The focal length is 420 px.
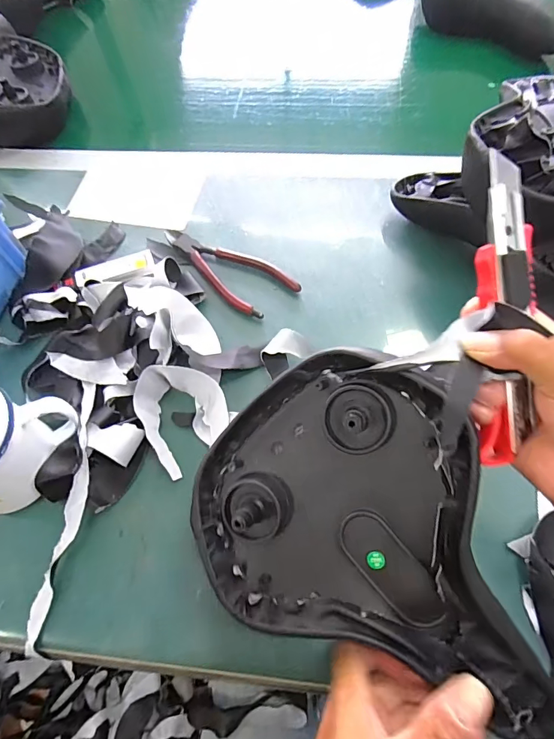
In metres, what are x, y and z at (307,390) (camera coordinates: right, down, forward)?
(0.020, 0.014, 0.270)

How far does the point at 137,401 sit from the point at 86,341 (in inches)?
2.83

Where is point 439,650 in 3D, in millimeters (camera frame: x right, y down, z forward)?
(96, 166, 246)

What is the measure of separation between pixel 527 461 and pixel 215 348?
26.7cm

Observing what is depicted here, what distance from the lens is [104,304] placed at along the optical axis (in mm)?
401

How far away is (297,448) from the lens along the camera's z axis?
272mm

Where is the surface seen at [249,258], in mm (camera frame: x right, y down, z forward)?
(-29, -119, 444)

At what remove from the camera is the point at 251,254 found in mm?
447

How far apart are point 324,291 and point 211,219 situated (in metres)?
0.16

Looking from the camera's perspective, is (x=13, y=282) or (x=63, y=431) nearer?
(x=63, y=431)

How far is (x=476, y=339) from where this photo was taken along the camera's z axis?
22.0 centimetres

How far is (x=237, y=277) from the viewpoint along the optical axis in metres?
0.43

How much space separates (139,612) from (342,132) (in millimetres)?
598

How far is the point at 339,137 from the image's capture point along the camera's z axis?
56.9cm

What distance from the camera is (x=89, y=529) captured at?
0.32 meters

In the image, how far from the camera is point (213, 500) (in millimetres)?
278

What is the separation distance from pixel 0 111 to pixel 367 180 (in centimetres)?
49.0

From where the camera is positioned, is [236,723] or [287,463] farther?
[236,723]

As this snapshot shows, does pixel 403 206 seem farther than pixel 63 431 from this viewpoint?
Yes

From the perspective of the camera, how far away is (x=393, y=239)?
447 millimetres

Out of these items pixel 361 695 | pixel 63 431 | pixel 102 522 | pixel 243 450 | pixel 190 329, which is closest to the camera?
pixel 361 695

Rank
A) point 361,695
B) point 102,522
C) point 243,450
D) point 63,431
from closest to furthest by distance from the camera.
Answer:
point 361,695 < point 243,450 < point 102,522 < point 63,431

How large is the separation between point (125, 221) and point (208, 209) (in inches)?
3.83
